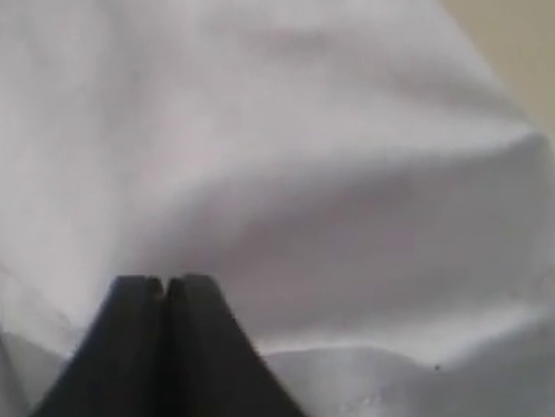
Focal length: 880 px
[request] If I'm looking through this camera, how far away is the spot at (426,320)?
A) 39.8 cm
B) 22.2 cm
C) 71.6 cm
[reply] B
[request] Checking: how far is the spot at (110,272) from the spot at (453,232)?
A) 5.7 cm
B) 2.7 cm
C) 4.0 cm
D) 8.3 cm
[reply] D
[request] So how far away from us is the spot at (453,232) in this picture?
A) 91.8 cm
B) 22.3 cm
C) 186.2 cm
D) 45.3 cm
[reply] B
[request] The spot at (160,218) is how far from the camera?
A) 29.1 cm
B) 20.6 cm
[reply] B
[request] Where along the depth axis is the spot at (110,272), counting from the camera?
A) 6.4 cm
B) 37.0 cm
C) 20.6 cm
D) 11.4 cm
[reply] C
